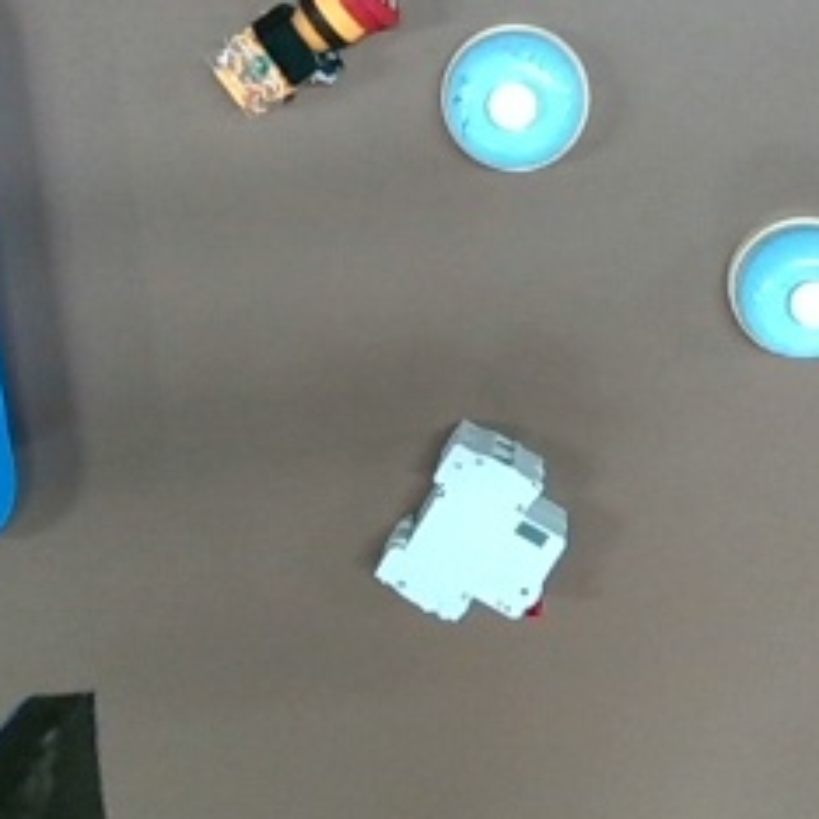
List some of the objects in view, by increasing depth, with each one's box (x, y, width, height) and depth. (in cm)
1. small blue bowl: [441, 24, 151, 148]; 56.8 cm
2. white toy car: [374, 420, 193, 200]; 60.0 cm

